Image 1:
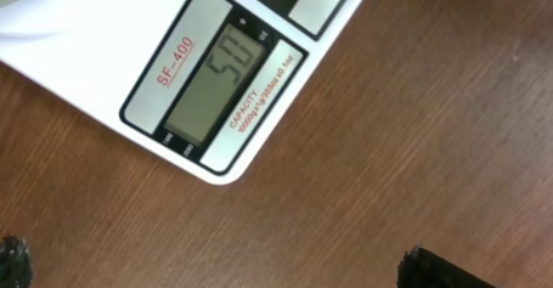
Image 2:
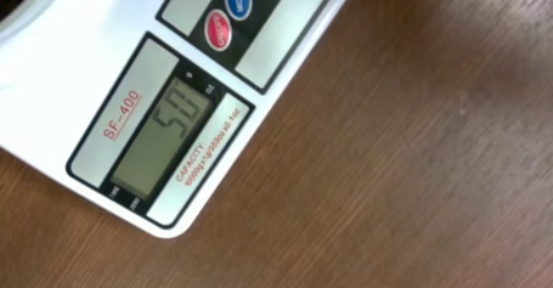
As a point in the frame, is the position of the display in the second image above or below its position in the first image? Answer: below
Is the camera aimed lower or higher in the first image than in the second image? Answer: lower
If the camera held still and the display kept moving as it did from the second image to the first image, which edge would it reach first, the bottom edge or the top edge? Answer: the top edge
